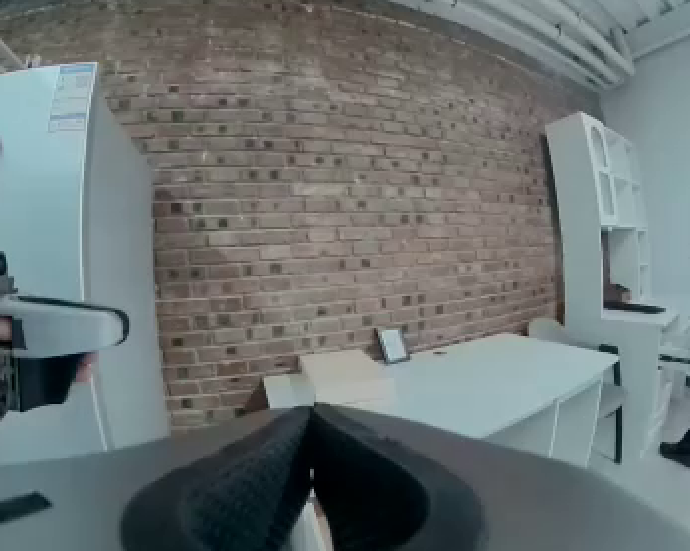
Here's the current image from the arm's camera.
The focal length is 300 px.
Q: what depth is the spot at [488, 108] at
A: around 61 in
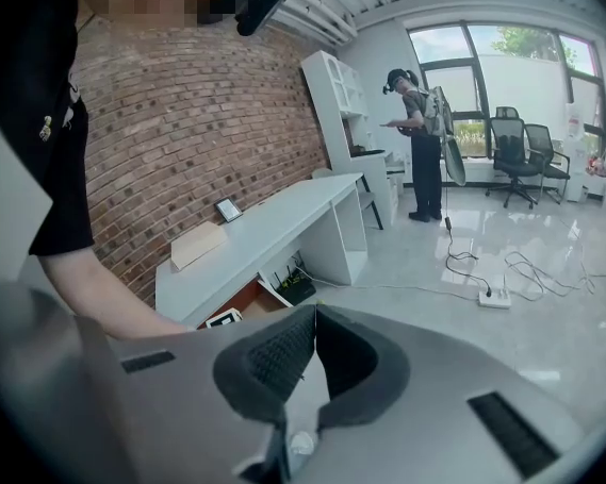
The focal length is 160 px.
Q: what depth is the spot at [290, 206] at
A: around 32 in
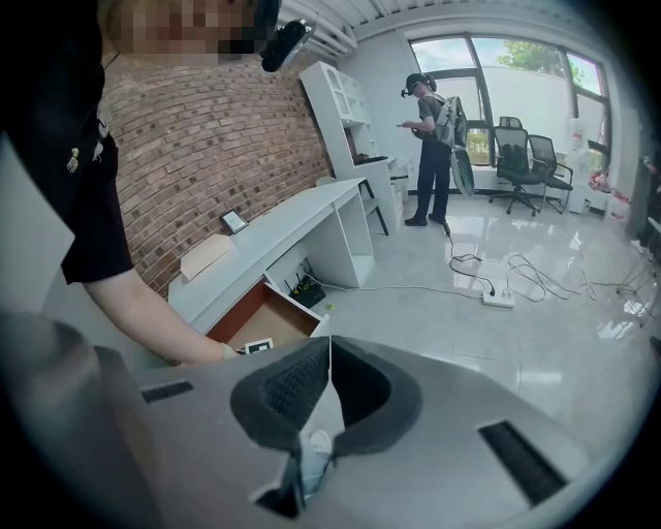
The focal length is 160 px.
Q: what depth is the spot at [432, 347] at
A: around 28 in
